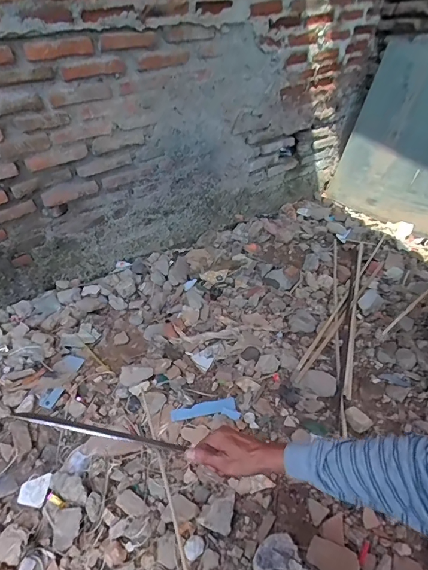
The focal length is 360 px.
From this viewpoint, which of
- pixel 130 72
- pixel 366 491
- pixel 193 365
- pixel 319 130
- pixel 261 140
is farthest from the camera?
pixel 319 130

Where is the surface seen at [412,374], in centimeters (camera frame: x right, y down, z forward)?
(67.5, 30.3, 124.7)

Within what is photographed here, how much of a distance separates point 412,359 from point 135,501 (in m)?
1.002

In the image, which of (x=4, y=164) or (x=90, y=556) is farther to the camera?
(x=4, y=164)

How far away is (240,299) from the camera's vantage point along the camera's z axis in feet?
5.119

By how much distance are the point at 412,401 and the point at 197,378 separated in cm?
69.1

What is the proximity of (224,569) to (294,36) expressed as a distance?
223.3 centimetres

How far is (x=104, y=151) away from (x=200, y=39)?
24.98 inches

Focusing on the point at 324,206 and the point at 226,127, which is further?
the point at 324,206

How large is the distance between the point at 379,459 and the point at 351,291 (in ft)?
3.883

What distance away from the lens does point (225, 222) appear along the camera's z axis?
2014 millimetres

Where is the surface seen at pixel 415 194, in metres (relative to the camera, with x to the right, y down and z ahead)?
(1.129, -0.506, 2.038)

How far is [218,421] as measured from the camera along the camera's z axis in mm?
1095

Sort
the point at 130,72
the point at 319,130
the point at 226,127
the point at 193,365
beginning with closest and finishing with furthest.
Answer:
1. the point at 193,365
2. the point at 130,72
3. the point at 226,127
4. the point at 319,130

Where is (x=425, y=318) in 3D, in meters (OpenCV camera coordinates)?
(0.835, 0.132, 1.439)

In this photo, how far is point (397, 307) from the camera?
1498mm

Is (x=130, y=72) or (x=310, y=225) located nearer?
(x=130, y=72)

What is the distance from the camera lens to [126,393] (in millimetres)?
1198

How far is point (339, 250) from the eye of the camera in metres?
1.935

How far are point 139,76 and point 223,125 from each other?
45.1 centimetres

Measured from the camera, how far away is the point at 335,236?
2.005 meters

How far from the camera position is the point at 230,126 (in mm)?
1766

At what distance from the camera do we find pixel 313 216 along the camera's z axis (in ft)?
7.191
